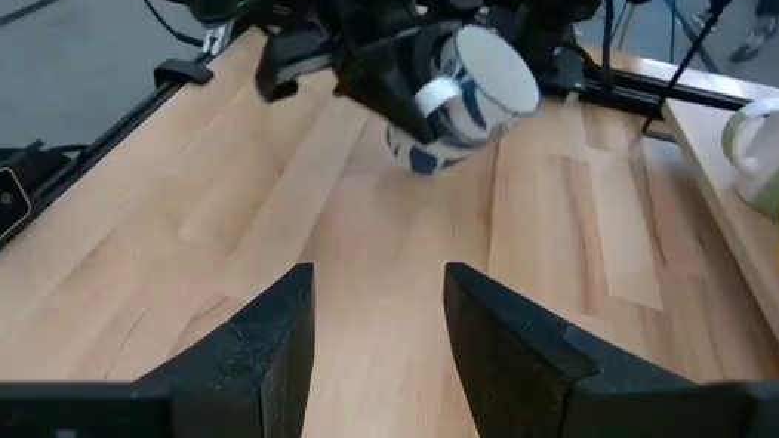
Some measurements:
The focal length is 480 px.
Which is nearer to the fingertips of the gripper, the mug seen at (480, 96) or the handle seen at (769, 105)? Answer in a sentence.
That would be the mug.

